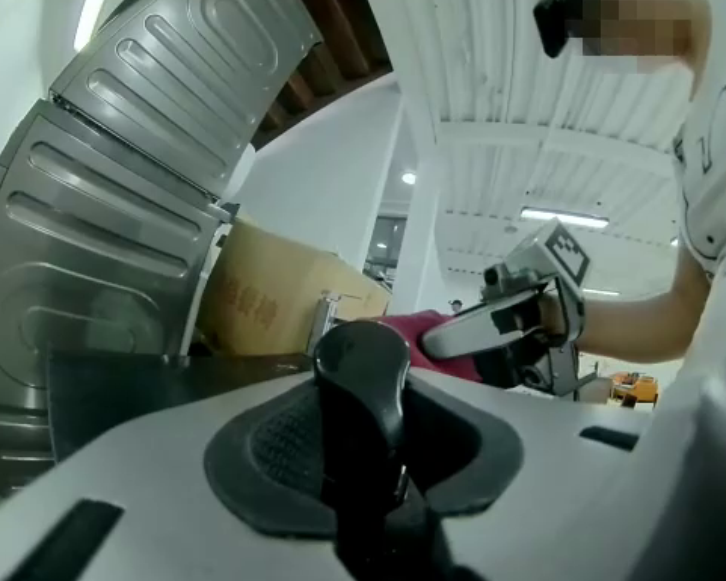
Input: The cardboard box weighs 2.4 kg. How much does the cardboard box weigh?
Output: The cardboard box weighs 2.4 kg.
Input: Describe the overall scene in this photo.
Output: A wide, distorted view from a low camera shows an indoor space with white walls, a white corrugated ceiling and strip lights. Embossed silvery metal panels stand on the left with a cardboard box beside them, and a black gripping part is close to the camera. On the right, a person's arm reaches in with a device carrying a black-and-white square marker.
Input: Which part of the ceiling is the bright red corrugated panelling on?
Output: The corrugated panelling overhead at the upper right is white, not red.
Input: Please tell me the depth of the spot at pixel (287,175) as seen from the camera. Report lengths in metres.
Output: 1.58
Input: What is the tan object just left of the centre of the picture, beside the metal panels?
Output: It is a cardboard box with characters printed on its side.
